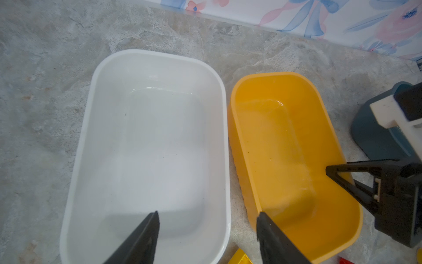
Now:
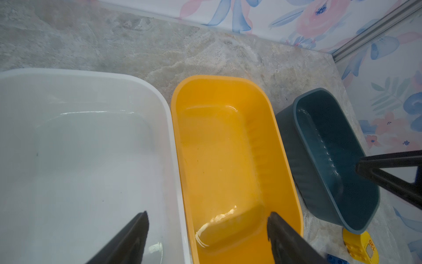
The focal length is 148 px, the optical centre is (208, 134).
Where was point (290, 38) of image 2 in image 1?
[365, 43]
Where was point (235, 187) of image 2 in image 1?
[303, 175]
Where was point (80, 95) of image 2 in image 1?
[202, 81]
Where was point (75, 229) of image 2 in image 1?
[188, 175]
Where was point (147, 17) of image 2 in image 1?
[236, 25]
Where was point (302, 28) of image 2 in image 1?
[383, 32]
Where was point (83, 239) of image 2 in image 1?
[193, 183]
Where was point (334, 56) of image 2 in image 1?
[419, 63]
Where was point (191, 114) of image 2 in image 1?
[269, 106]
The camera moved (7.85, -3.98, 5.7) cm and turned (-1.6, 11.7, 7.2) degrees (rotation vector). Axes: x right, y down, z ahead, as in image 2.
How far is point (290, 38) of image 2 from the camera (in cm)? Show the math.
Match in image 1: (365, 43)
Lens distortion: small, but non-square pixels can throw off triangulation
Depth by eye ≈ 44.7 cm
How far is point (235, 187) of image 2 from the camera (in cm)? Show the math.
Match in image 1: (303, 175)
Lens distortion: small, but non-square pixels can throw off triangulation
Depth by eye ≈ 25.1 cm
